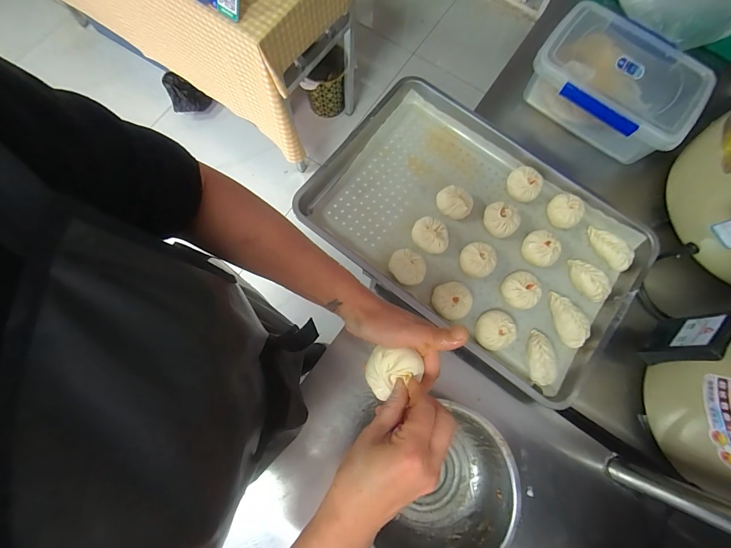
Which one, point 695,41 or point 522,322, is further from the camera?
point 695,41

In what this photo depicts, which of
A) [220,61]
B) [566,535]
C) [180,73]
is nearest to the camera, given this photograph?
[566,535]

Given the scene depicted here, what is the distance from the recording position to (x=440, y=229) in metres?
0.61

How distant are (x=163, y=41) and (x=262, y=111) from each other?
1.429ft

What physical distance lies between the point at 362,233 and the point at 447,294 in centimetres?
19.7

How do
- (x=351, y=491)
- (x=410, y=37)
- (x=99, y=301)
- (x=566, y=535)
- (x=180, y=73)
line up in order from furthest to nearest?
(x=410, y=37) > (x=180, y=73) > (x=566, y=535) > (x=351, y=491) > (x=99, y=301)

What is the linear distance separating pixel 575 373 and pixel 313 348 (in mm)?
455

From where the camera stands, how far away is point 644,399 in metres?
0.59

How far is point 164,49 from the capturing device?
4.044 ft

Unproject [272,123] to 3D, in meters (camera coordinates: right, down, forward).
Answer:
(-0.329, -0.534, 1.192)

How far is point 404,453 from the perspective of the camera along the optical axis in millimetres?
265

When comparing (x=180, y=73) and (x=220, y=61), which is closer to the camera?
(x=220, y=61)

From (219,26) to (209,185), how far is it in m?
0.82

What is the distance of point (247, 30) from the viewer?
86.9 centimetres

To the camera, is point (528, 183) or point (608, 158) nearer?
point (528, 183)

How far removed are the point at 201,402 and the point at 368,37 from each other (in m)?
2.08

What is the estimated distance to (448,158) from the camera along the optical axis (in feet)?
2.27

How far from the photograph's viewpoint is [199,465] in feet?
0.70

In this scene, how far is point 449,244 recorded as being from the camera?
64.2cm

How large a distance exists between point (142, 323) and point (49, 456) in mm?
72

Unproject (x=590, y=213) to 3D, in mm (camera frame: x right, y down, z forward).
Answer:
(431, -117, 646)

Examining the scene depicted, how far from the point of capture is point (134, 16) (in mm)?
1151

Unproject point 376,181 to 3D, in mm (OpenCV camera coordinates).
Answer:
(22, -186, 675)
